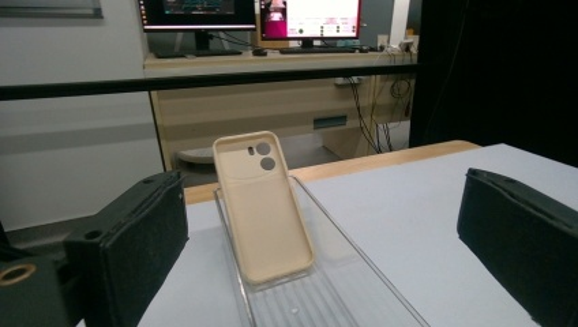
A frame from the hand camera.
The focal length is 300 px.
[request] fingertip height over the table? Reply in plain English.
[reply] The tool tip's height over the table is 7.1 inches.
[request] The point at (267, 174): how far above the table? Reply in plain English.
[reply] Relative to the table, the height of the point at (267, 174) is 3.1 inches.
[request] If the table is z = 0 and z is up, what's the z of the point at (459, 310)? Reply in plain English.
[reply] The point at (459, 310) is 0.0 inches above the table.
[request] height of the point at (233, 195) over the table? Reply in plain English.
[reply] Measured up from the table, the point at (233, 195) is at 2.7 inches.
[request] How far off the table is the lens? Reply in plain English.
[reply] The camera is 9.1 inches above the table.
